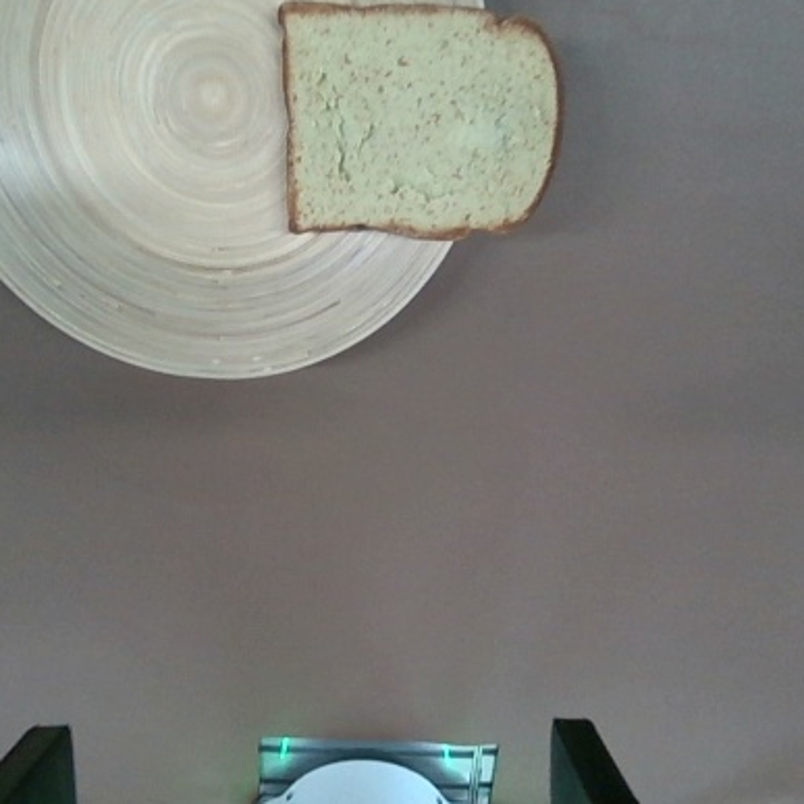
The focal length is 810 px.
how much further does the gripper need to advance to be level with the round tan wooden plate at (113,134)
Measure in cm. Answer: 30.7 centimeters
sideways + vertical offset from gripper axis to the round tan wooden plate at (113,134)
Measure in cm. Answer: 13.4 centimeters left, 20.5 centimeters up
